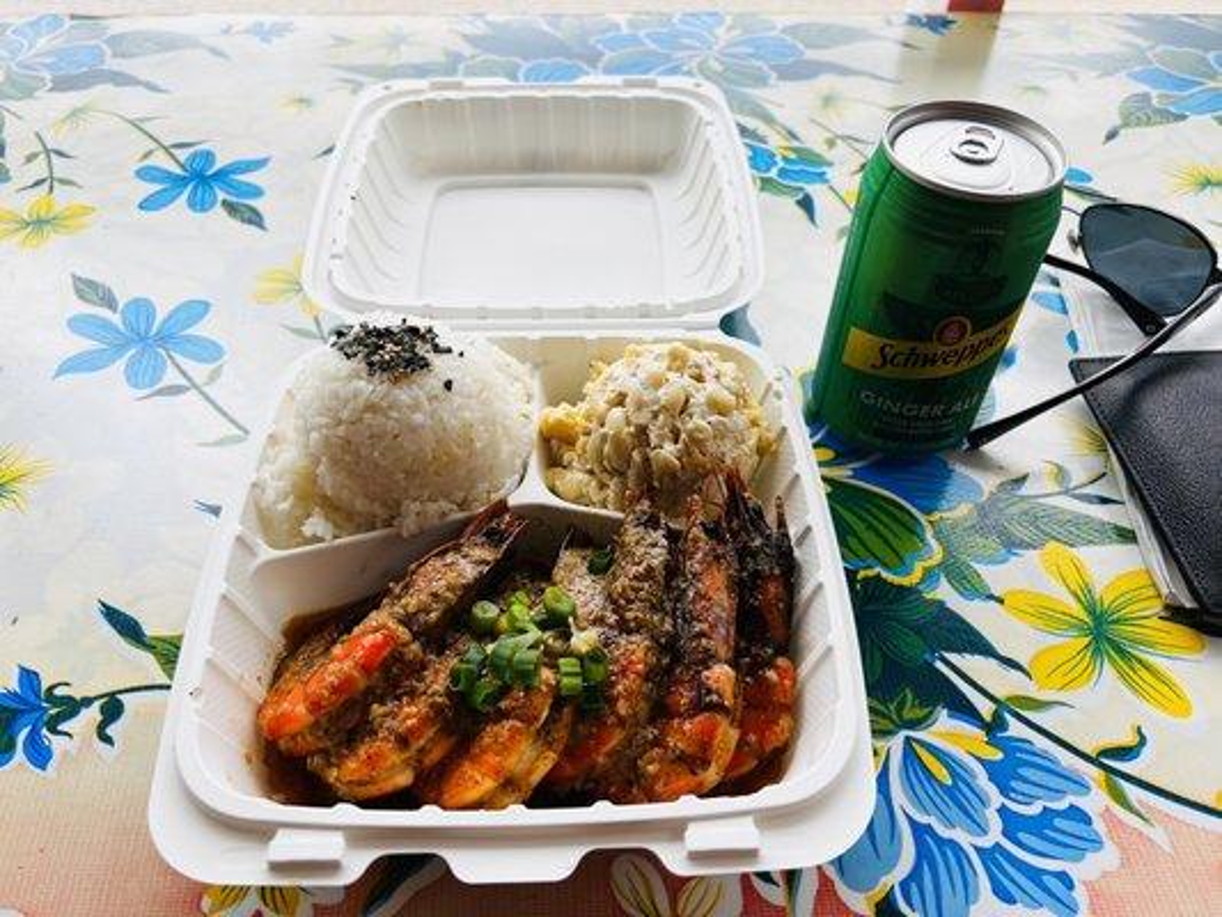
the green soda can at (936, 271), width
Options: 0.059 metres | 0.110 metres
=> 0.059 metres
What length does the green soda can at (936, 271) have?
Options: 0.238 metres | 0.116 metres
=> 0.116 metres
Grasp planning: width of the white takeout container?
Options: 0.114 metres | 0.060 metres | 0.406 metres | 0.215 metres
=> 0.215 metres
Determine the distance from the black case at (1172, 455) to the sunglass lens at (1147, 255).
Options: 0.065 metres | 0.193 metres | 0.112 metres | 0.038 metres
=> 0.112 metres
